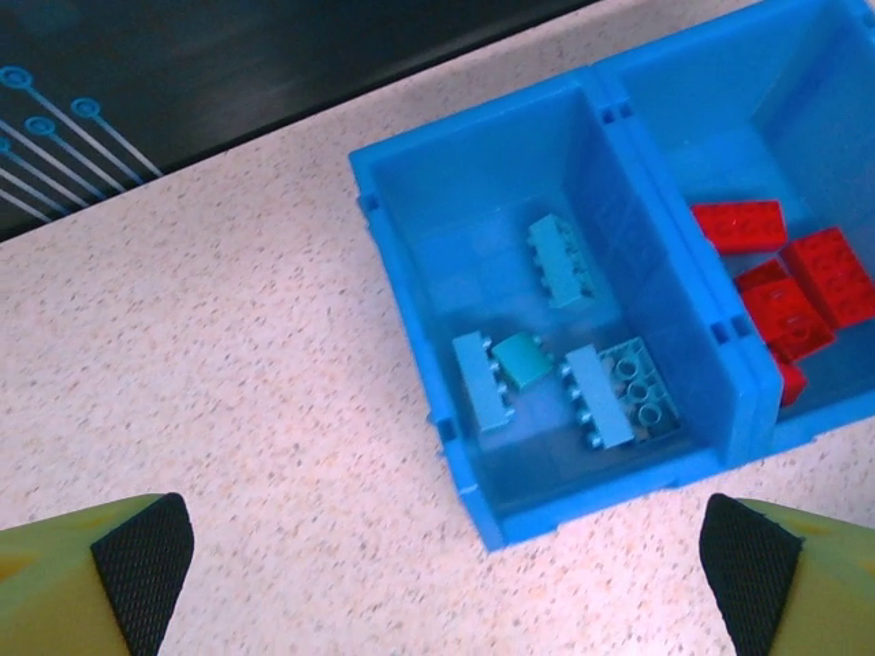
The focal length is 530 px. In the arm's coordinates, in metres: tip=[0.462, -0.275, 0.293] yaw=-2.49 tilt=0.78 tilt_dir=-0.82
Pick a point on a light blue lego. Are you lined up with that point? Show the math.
Light blue lego: at (487, 395)
Going straight down, the gripper lands at: (482, 502)
Offset right in the image ≈ 0.002 m
Offset up in the image ≈ 0.064 m
Image right, in the arm's axes = (cos(yaw), sin(yaw)) = (cos(-2.49), sin(-2.49)) = (-0.795, -0.606)
Image up, in the arm's axes = (-sin(yaw), cos(yaw)) = (0.606, -0.795)
Move = offset right × image right + offset up × image up = 0.002 × (-0.795, -0.606) + 0.064 × (0.606, -0.795) = (0.037, -0.052) m
New position = tip + move = (0.462, -0.275) + (0.037, -0.052) = (0.499, -0.327) m
Length of the move = √(0.037² + (-0.052)²) = 0.064 m
Lined up (within 0.02 m)? 0.064 ≥ 0.02, so no
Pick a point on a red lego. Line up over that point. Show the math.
Red lego: at (822, 260)
Going straight down, the gripper lands at: (482, 502)
Offset right in the image ≈ 0.224 m
Offset up in the image ≈ 0.151 m
Image right, in the arm's axes = (cos(yaw), sin(yaw)) = (cos(-2.49), sin(-2.49)) = (-0.795, -0.606)
Image up, in the arm's axes = (-sin(yaw), cos(yaw)) = (0.606, -0.795)
Move = offset right × image right + offset up × image up = 0.224 × (-0.795, -0.606) + 0.151 × (0.606, -0.795) = (-0.087, -0.256) m
New position = tip + move = (0.462, -0.275) + (-0.087, -0.256) = (0.375, -0.531) m
Length of the move = √((-0.087)² + (-0.256)²) = 0.270 m
Lined up before the move (within 0.02 m)? 0.270 ≥ 0.02, so no
